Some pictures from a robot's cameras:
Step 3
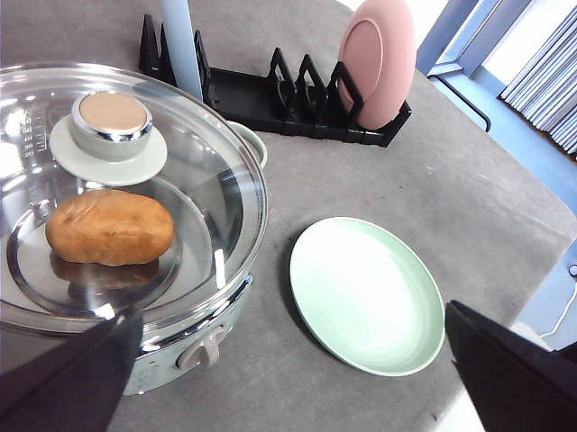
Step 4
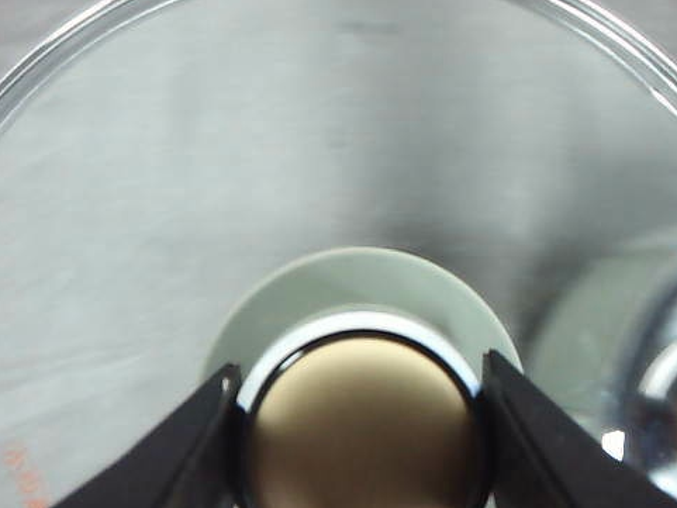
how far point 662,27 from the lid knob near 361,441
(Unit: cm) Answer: My estimate is 43.1 centimetres.
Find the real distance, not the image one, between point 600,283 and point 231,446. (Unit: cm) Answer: They're about 35.2 centimetres apart.
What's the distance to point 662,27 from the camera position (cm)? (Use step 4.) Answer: Its depth is about 41.4 centimetres.
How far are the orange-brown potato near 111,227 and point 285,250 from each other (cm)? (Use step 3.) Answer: Approximately 21.8 centimetres.
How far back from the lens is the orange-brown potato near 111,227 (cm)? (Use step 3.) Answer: Looks like 32.5 centimetres.
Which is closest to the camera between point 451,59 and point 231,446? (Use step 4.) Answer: Point 231,446 is nearer the lens.
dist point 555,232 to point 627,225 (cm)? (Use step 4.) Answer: ~4.6 centimetres
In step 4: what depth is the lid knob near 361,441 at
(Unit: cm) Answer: Looks like 8.5 centimetres.
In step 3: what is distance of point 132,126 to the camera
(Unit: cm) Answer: Maybe 25.7 centimetres.
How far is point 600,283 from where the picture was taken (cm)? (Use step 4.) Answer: Somewhere near 39.3 centimetres.
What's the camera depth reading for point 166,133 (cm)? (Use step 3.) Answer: Point 166,133 sits about 38.5 centimetres away.
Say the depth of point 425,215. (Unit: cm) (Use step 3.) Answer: I'd say 64.5 centimetres.
